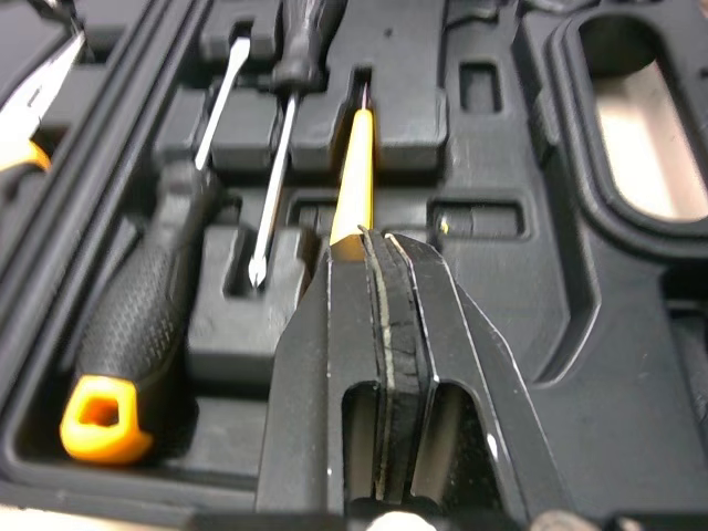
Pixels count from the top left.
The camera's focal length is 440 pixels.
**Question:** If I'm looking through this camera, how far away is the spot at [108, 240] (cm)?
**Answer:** 12.5 cm

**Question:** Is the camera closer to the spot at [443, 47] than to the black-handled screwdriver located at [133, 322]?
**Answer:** no

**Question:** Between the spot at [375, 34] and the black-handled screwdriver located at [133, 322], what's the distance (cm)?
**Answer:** 12.8 cm

